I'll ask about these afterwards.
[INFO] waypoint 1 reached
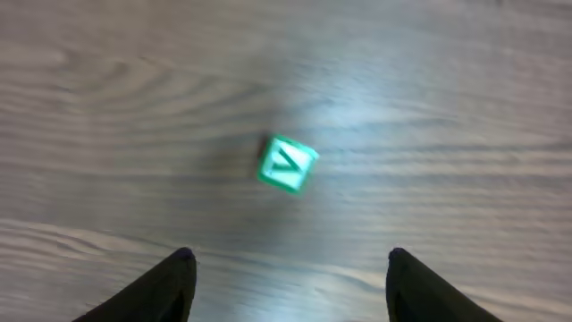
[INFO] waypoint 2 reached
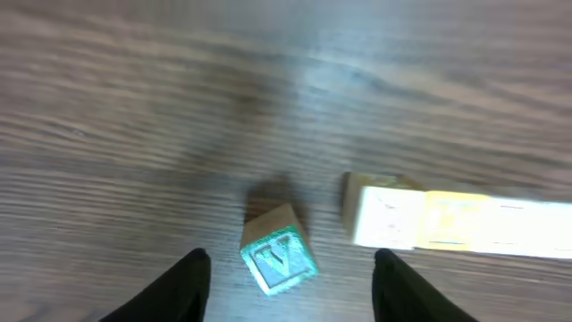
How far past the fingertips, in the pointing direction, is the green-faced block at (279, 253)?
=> 2.8cm
